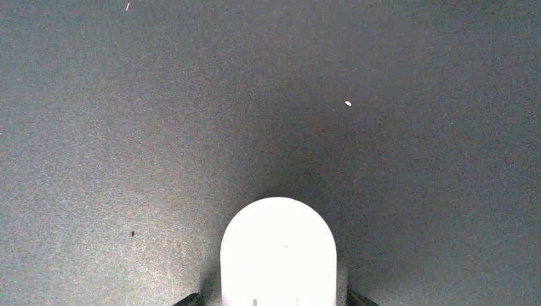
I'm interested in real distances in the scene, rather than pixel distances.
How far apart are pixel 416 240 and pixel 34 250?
153 millimetres

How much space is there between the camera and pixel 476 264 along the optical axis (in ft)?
0.349

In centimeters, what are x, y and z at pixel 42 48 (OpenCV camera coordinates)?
(-8.7, -4.1, 10.6)

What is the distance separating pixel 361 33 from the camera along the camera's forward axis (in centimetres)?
10.2

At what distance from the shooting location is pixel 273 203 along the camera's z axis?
9.3 centimetres

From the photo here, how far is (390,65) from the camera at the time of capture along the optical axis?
10.2 centimetres

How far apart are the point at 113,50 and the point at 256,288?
0.101 metres

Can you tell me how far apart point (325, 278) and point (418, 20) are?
9.8 centimetres

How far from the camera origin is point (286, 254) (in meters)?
0.088

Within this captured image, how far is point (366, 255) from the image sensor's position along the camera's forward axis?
10.7 centimetres

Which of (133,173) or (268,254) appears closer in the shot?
(268,254)

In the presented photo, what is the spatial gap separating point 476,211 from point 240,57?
0.108 metres

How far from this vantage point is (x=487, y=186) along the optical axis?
104 millimetres

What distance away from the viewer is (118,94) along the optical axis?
0.349 ft

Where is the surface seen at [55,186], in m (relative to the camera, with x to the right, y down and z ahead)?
(-0.085, 0.013, 0.110)

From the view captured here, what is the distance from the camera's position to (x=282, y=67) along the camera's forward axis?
0.104 meters

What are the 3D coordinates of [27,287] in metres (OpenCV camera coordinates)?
(-0.099, 0.055, 0.113)

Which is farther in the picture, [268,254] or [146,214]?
[146,214]

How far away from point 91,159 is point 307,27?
9.8 cm

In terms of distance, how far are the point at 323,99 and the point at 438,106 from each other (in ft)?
0.142
